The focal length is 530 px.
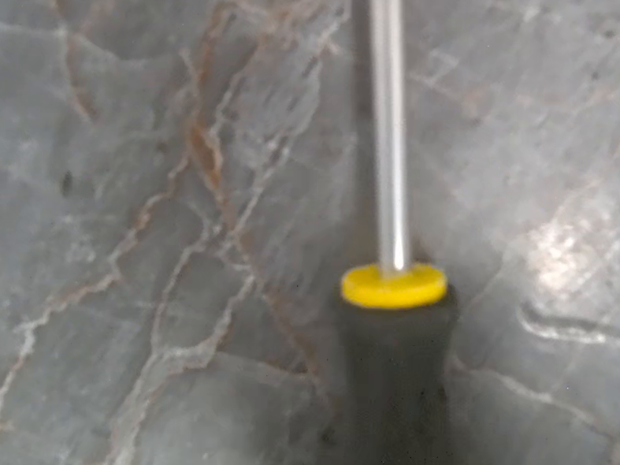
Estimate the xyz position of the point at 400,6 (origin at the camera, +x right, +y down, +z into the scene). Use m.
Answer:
(0.013, -0.029, 0.071)

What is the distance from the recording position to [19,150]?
85 millimetres

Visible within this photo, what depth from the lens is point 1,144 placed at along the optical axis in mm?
85

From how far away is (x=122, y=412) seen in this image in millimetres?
95

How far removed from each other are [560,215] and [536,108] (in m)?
0.016

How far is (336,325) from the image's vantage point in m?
0.085

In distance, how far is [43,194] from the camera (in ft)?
0.284

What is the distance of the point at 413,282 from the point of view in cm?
7.7

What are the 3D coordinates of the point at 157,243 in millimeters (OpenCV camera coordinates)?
(-22, 2, 86)

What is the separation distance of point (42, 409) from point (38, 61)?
0.174ft

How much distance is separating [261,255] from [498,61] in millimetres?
44

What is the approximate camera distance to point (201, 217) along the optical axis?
0.084 metres

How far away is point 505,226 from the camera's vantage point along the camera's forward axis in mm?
77

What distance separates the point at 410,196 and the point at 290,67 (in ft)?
0.079

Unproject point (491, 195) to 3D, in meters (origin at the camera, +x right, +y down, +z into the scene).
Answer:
(0.027, -0.005, 0.076)

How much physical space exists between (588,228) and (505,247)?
1.3 centimetres

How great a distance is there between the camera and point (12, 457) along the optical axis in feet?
0.331
